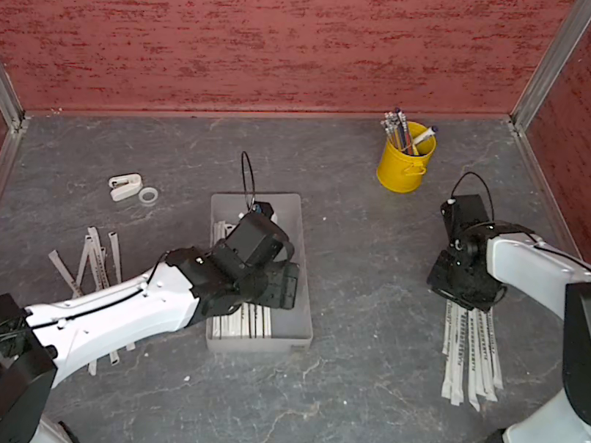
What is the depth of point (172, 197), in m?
1.092
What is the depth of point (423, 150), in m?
1.053
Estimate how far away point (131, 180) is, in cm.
108.5
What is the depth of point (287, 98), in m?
1.236
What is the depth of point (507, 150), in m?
1.190
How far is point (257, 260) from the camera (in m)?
0.666
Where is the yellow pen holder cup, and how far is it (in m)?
(401, 171), 1.045 m
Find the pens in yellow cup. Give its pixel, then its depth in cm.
(394, 121), 97.6 cm
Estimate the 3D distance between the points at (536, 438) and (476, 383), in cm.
25.6
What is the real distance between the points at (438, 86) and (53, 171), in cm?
87.4
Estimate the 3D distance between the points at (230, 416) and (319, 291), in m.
0.262
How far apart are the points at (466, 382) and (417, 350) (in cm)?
8.6
